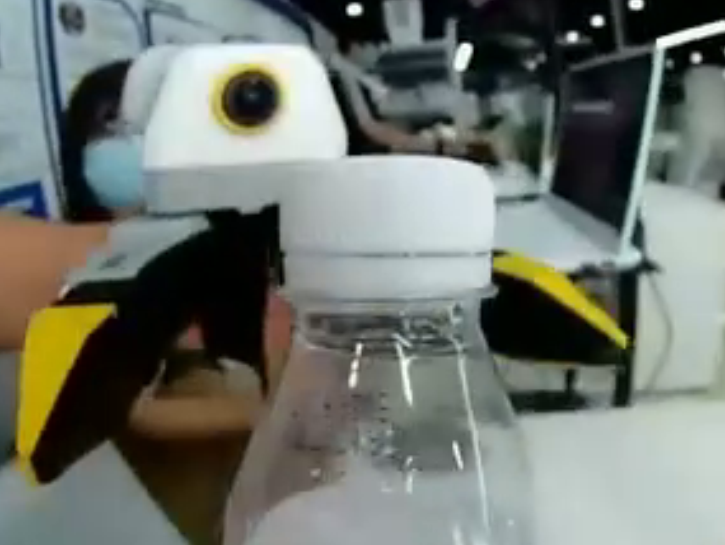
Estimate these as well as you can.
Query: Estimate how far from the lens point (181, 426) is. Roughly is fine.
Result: 0.7 m
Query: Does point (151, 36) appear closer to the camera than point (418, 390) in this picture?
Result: Nope
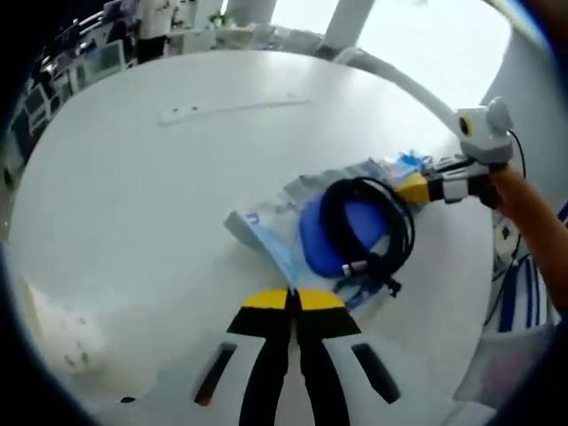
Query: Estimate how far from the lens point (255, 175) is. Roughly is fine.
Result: 0.2 m
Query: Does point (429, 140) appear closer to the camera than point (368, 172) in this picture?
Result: Nope
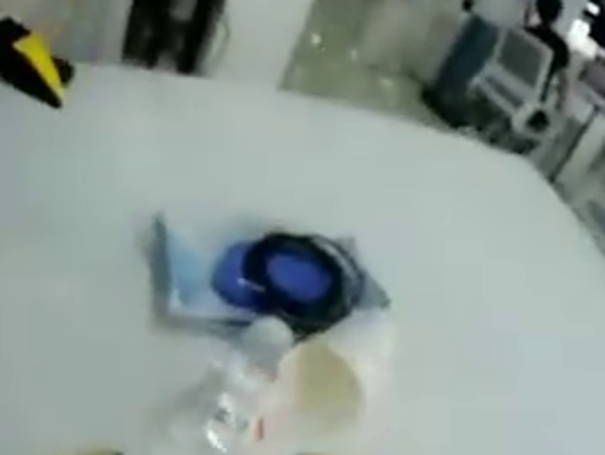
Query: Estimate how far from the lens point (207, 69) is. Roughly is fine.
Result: 2.1 m
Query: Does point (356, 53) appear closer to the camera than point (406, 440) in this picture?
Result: Nope
